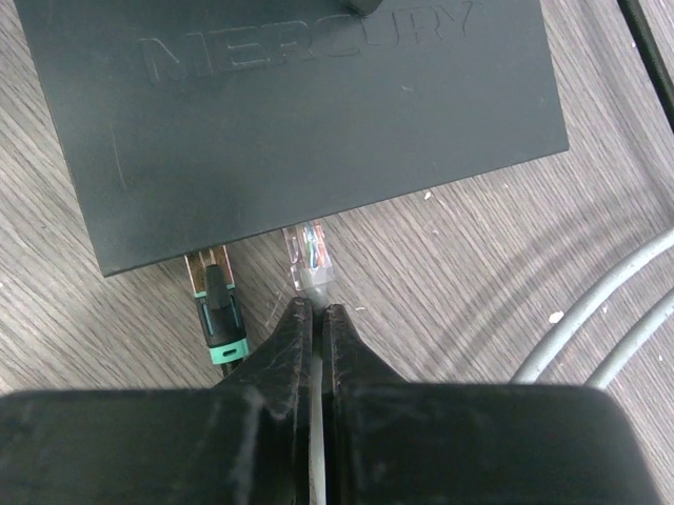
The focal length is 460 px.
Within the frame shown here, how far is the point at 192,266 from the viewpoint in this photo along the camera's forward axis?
0.434 ft

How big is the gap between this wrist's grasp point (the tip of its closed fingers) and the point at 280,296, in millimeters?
14

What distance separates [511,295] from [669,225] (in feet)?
0.326

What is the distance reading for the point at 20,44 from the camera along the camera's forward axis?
12.5 cm

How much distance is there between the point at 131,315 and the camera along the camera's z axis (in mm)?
136

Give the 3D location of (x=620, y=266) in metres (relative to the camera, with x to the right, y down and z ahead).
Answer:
(0.103, 0.005, 0.166)

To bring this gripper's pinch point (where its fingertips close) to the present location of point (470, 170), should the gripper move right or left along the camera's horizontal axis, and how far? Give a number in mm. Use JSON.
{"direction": "right", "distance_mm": 49}

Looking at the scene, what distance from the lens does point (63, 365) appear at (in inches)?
5.10

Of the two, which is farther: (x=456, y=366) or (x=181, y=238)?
(x=456, y=366)

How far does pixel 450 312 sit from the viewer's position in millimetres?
177

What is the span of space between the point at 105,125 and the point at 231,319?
62mm

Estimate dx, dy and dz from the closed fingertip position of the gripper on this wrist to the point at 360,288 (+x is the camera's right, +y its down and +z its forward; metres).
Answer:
(0.014, -0.007, 0.014)

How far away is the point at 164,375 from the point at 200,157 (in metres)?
0.069

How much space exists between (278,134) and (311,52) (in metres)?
0.026

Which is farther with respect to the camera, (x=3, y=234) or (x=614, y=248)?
(x=614, y=248)

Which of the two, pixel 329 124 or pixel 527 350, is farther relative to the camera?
pixel 527 350

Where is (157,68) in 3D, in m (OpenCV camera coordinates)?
(-0.046, -0.047, 0.115)

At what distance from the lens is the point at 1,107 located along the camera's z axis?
0.124 metres

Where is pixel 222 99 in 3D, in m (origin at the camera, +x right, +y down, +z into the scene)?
(-0.030, -0.041, 0.121)

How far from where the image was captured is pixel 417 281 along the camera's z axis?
17.1 centimetres

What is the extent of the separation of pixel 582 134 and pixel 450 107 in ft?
0.293

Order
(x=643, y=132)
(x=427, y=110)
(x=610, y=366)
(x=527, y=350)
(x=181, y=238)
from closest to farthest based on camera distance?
(x=181, y=238) < (x=427, y=110) < (x=610, y=366) < (x=527, y=350) < (x=643, y=132)

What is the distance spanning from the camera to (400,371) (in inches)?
6.65

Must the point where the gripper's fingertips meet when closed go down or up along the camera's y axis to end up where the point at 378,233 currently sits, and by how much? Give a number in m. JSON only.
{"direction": "up", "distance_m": 0.027}

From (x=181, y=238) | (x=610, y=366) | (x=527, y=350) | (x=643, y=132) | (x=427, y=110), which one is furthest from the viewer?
(x=643, y=132)

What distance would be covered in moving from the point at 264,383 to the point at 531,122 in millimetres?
130

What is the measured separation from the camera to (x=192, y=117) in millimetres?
118
